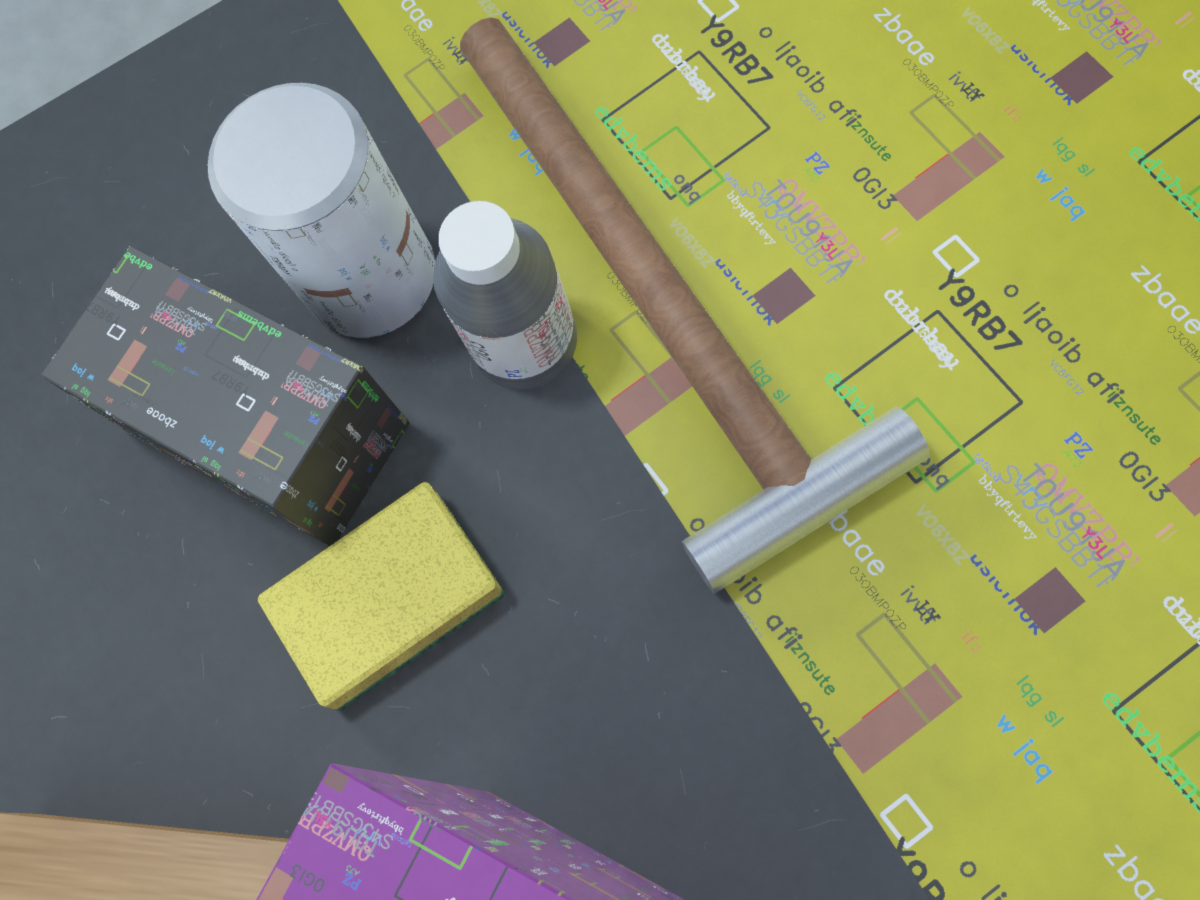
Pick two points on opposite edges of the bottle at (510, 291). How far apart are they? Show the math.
True span ≈ 4.8 cm
Edges: (448, 316), (557, 273)
Apparent span = √((557 − 448)² + (316 − 273)²) = 117 px
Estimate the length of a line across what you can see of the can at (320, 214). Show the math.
True span ≈ 6.4 cm
Edges: (267, 260), (384, 162)
Apparent span = √((384 − 267)² + (260 − 162)²) = 153 px
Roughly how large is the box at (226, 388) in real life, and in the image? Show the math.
True span ≈ 14.3 cm
Edges: (86, 309), (377, 474)
Apparent span = √((377 − 86)² + (474 − 309)²) = 335 px
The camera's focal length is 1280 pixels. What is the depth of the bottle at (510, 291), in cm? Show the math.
Depth = focal length × true span ÷ apparent span = 1280 × 4.8 ÷ 117 = 52.5 cm
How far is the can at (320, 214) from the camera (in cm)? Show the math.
Depth = focal length × true span ÷ apparent span = 1280 × 6.4 ÷ 153 = 53.5 cm
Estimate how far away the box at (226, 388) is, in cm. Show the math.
Depth = focal length × true span ÷ apparent span = 1280 × 14.3 ÷ 335 = 54.6 cm
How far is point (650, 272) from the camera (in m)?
0.580
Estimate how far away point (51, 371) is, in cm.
54.2
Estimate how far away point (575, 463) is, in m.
0.585
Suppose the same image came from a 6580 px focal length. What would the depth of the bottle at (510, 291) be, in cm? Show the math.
Depth = focal length × true span ÷ apparent span = 6580 × 4.8 ÷ 117 = 269.9 cm
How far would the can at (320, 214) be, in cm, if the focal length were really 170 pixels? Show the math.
Depth = focal length × true span ÷ apparent span = 170 × 6.4 ÷ 153 = 7.1 cm
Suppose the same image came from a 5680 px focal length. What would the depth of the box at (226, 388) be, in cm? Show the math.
Depth = focal length × true span ÷ apparent span = 5680 × 14.3 ÷ 335 = 242.5 cm
